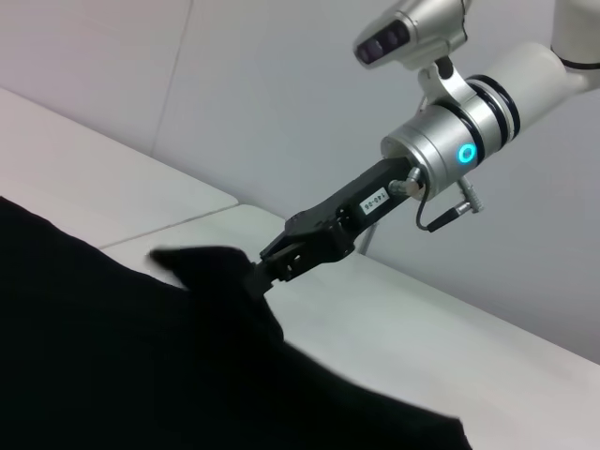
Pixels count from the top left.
Taking depth into account, the spot at column 363, row 157 and the black shirt located at column 112, row 356 are 53.1 centimetres apart.
In the real scene, the spot at column 572, row 190 and the spot at column 316, row 352 are separated by 45.2 centimetres, point to point.
The distance between the lens and the black shirt located at column 112, row 356 is 40.6 centimetres.
